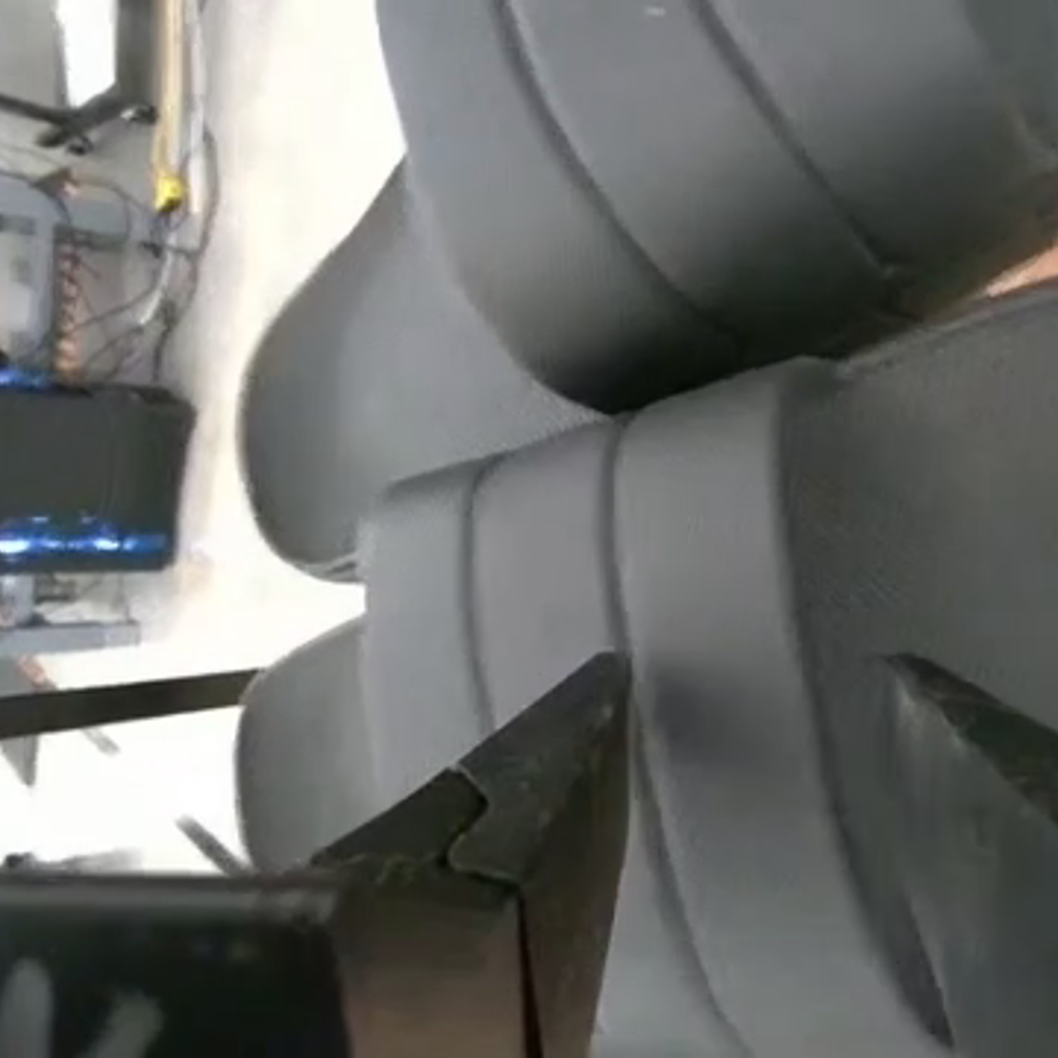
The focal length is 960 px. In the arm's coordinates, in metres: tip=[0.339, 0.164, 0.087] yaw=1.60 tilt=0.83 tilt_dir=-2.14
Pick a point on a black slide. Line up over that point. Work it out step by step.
Black slide: pixel (956, 559)
Going straight down, the gripper lands at: (760, 704)
Error right in the picture ≈ 0.016 m
Error up in the picture ≈ 0.017 m
Picture right, in the arm's axes = (cos(yaw), sin(yaw)) = (cos(1.60), sin(1.60)) = (-0.029, 1.000)
Picture up, in the arm's axes = (-sin(yaw), cos(yaw)) = (-1.000, -0.029)
Move = error right × picture right + error up × picture up = 0.016 × (-0.029, 1.000) + 0.017 × (-1.000, -0.029) = (-0.017, 0.016) m
New position = tip + move = (0.339, 0.164) + (-0.017, 0.016) = (0.322, 0.180) m
Distance to move = √((-0.017)² + 0.016²) = 0.023 m
Lined up before the move (within 0.02 m)? 0.023 ≥ 0.02, so no
